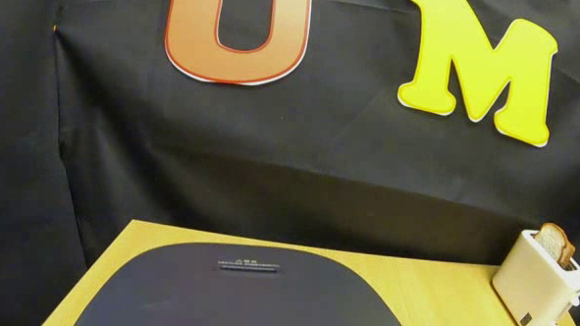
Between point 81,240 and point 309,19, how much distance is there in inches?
30.04

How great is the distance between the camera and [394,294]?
0.49 meters

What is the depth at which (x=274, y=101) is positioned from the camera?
52.1 cm

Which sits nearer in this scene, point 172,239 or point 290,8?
point 290,8

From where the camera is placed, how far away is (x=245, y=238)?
0.61 meters

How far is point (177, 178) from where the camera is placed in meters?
0.57

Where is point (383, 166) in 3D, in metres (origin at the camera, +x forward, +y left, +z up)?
(0.527, -0.163, -0.002)

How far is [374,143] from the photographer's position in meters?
0.52

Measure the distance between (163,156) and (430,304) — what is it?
1.925 feet

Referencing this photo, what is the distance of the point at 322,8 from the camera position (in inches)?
18.95

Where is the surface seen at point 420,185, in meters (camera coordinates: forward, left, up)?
(0.528, -0.238, -0.036)

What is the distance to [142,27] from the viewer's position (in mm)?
505

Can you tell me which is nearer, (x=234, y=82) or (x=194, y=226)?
(x=234, y=82)

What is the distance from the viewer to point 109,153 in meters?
0.58

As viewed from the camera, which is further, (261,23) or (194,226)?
(194,226)

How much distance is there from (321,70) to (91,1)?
0.50 metres

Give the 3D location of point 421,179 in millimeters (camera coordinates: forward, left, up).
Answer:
(525, -237, -24)

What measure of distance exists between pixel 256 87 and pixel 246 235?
0.33 m

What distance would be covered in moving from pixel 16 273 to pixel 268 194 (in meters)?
0.64

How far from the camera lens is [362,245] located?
23.53 inches

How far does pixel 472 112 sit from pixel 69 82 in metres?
0.78
